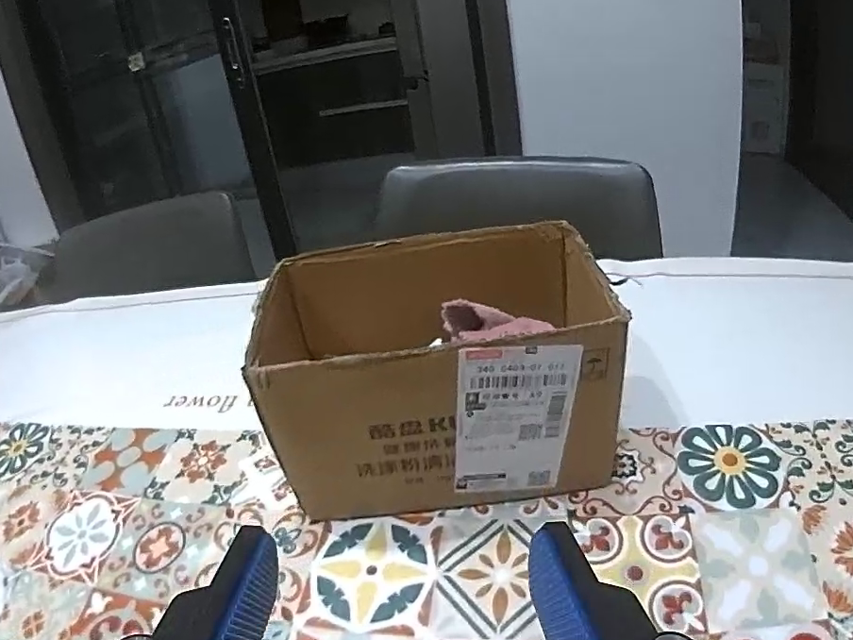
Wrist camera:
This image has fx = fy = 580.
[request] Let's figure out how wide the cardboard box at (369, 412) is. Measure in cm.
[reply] About 22.5 cm
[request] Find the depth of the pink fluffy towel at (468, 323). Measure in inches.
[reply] About 16.1 in
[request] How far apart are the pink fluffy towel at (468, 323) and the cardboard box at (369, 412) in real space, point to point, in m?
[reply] About 0.104 m
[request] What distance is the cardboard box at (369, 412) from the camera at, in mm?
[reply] About 355 mm
